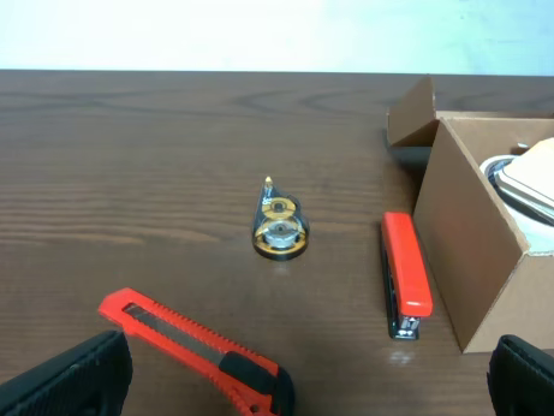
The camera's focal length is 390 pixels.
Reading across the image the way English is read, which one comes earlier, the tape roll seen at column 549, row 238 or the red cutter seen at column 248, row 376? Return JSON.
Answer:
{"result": "the red cutter"}
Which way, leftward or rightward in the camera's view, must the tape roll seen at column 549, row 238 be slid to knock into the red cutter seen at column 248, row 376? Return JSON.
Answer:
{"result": "leftward"}
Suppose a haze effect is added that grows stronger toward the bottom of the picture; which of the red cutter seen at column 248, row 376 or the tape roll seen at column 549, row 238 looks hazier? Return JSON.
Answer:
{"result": "the red cutter"}
